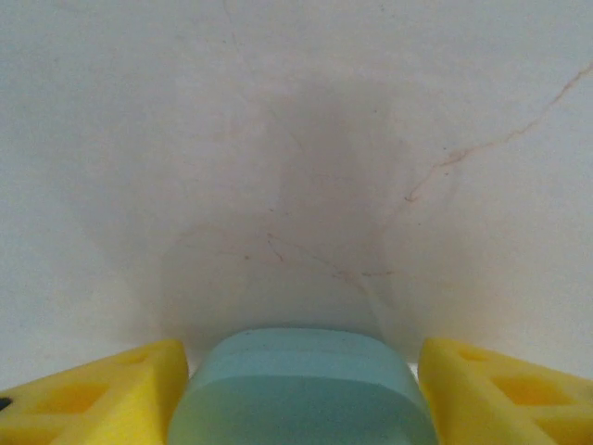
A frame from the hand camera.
> Tell me how far into the scene the spot at pixel (203, 397) sits, measured from the camera.
7.4 cm
> Compute the depth of the spot at pixel (329, 330) in camera coordinates.
9.0 cm
> How far back from the lens is the spot at pixel (399, 233)?
8.8 cm
> Could you check if the spot at pixel (276, 362) is closer to the camera than 18 cm? Yes or no?
yes
> Is it more than 20 cm from the camera to the spot at pixel (111, 361)? Yes or no?
no
> Estimate the camera's range to the spot at pixel (466, 309).
9.2 cm
